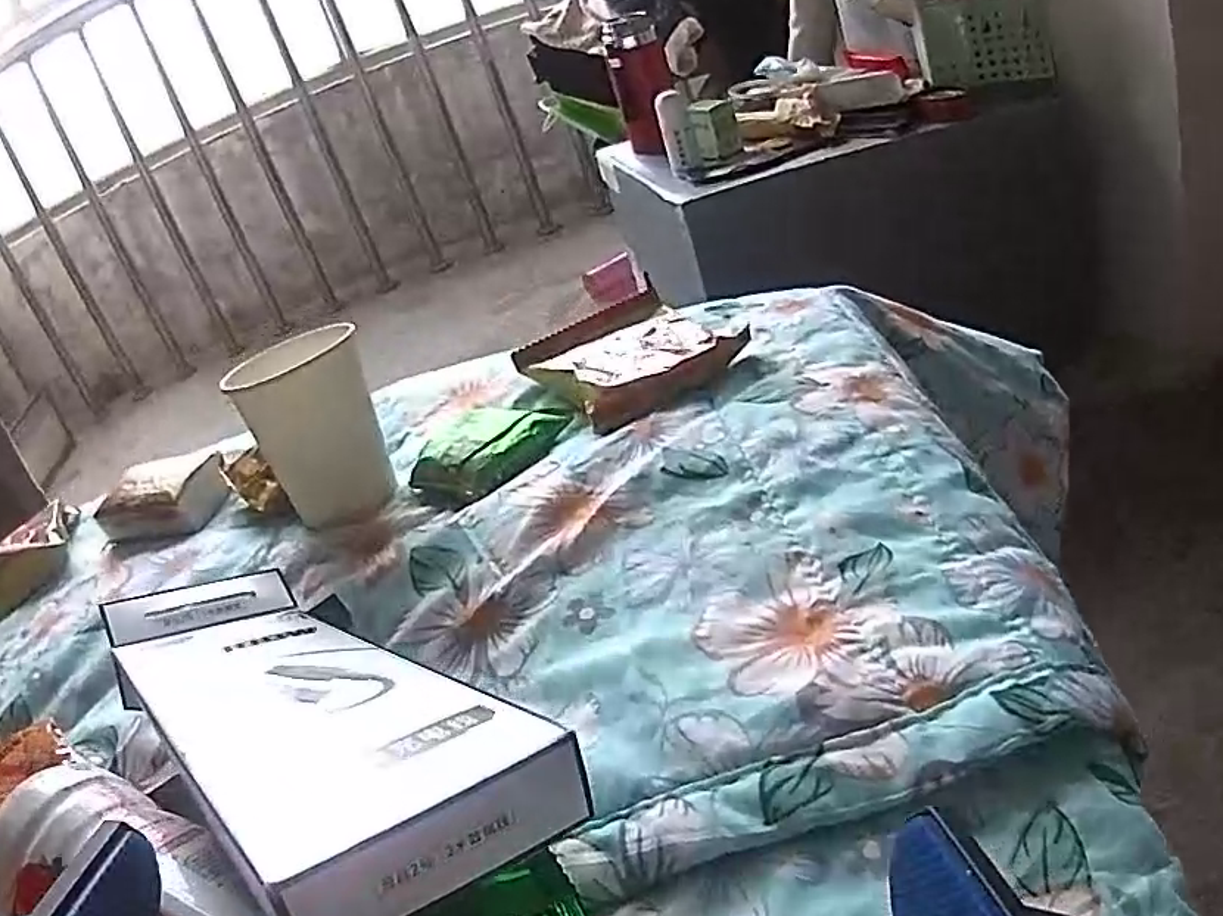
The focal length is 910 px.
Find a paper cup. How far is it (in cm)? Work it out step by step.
Position in the image: (302, 398)
Edges: (264, 455), (372, 404)
Size in the image = √((372 − 264)² + (455 − 404)²) = 119 px
Physical size ≈ 5.8 cm
Distance = focal length × physical size ÷ size in the image = 910 × 5.8 ÷ 119 = 44.4 cm
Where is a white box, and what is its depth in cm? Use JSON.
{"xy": [360, 784], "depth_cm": 20.5}
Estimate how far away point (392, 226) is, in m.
2.24
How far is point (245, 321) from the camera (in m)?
2.33
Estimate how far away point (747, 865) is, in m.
0.24
